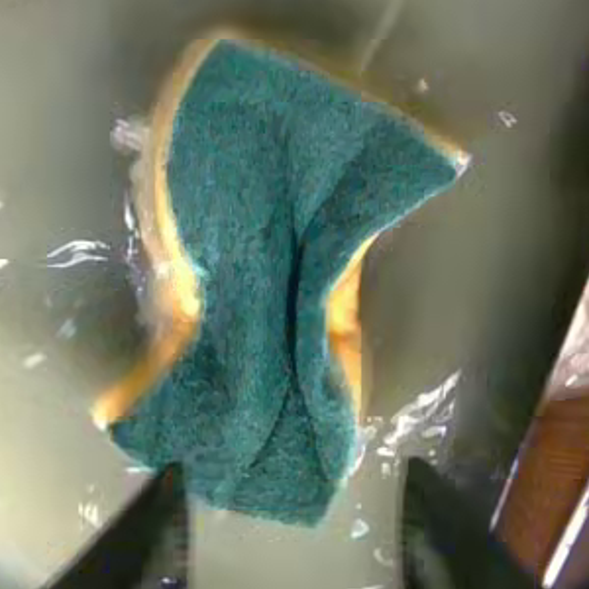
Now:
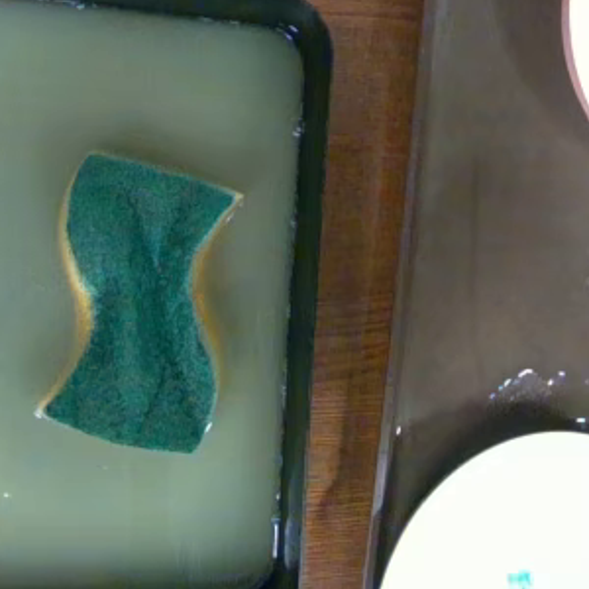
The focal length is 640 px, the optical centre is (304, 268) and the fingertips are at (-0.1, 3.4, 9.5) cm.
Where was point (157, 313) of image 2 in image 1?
[294, 325]
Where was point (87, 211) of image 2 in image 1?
[205, 147]
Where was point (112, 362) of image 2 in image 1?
[218, 388]
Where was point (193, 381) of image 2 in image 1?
[325, 427]
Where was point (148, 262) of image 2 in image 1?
[290, 239]
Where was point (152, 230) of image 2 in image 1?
[305, 191]
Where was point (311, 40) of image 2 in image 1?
out of view
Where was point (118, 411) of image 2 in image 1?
[216, 461]
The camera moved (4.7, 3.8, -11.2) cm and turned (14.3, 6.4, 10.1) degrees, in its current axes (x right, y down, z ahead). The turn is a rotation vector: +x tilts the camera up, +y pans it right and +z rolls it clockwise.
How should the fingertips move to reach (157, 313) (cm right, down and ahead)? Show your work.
Match in image 1: (294, 325)
Lens distortion: small
With the camera's turn undone = (294, 325) rotated by (-14.3, -6.4, -10.1) degrees = (245, 501)
Shift in y = 501 − 313 = 188 px
Pixels from centre = 501 − 268 = 233 px
Depth = (focal length × move down − pixels from centre × move ahead) ÷ shift = (640 × 3.8 − 233 × (-11.2)) ÷ 188 = (2432 − (-2609.6)) ÷ 188 = 5041.6 ÷ 188 = 26.8 cm
Right of the camera = (x − centre x) × depth ÷ focal length = (157 − 304) × 26.8 ÷ 640 = -6.2 cm
Down from the camera = (y − centre y) × depth ÷ focal length = (313 − 268) × 26.8 ÷ 640 = 1.9 cm
Offset = (right, down, depth) − fingertips = (-6.2, 1.9, 26.8) − (-0.1, 3.4, 9.5) = (-6.1, -1.5, 17.3) cm
Between the fingers? no
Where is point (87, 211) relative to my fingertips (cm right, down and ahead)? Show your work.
Match in image 1: (205, 147)
Lens distortion: small
With the camera's turn undone = (205, 147) rotated by (-14.3, -6.4, -10.1) degrees = (126, 332)
Shift in y = 332 − 211 = 121 px
Pixels from centre = 332 − 268 = 64 px
Depth = (focal length × move down − pixels from centre × move ahead) ÷ shift = (640 × 3.8 − 64 × (-11.2)) ÷ 121 = (2432 − (-716.8)) ÷ 121 = 3148.8 ÷ 121 = 26.0 cm
Right of the camera = (x − centre x) × depth ÷ focal length = (87 − 304) × 26.0 ÷ 640 = -8.8 cm
Down from the camera = (y − centre y) × depth ÷ focal length = (211 − 268) × 26.0 ÷ 640 = -2.3 cm
Offset = (right, down, depth) − fingertips = (-8.8, -2.3, 26.0) − (-0.1, 3.4, 9.5) = (-8.7, -5.7, 16.5) cm
Between the fingers? no
